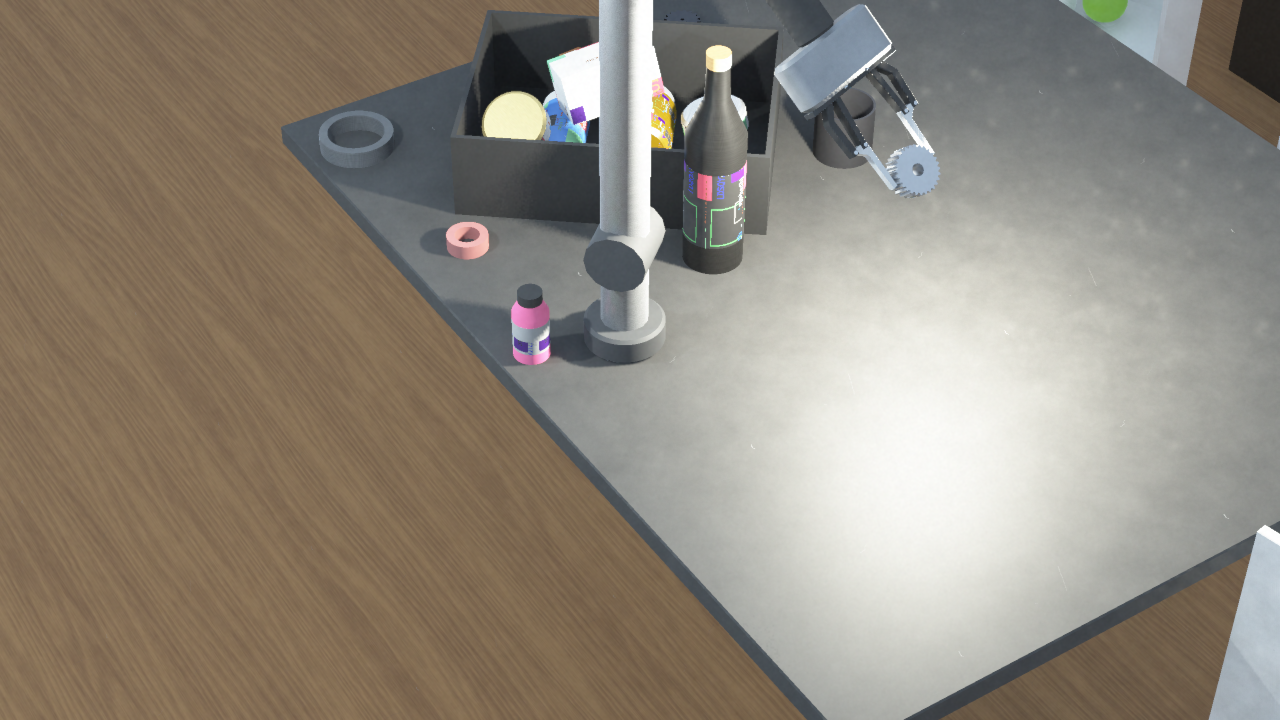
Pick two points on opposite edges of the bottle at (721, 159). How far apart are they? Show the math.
Actual size ≈ 7.6 cm
Endpoints: (684, 158), (746, 161)
Size in pixels = √((746 − 684)² + (161 − 158)²) = 62 px
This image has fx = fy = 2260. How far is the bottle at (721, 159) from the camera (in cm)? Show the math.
Distance from the camera = focal length × actual size / size in pixels = 2260 × 7.6 / 62 = 277.0 cm
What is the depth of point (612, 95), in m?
2.455
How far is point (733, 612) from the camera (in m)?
2.374
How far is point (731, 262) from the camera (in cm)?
280.4
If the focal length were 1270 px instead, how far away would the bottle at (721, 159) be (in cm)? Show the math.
Distance from the camera = focal length × actual size / size in pixels = 1270 × 7.6 / 62 = 155.7 cm
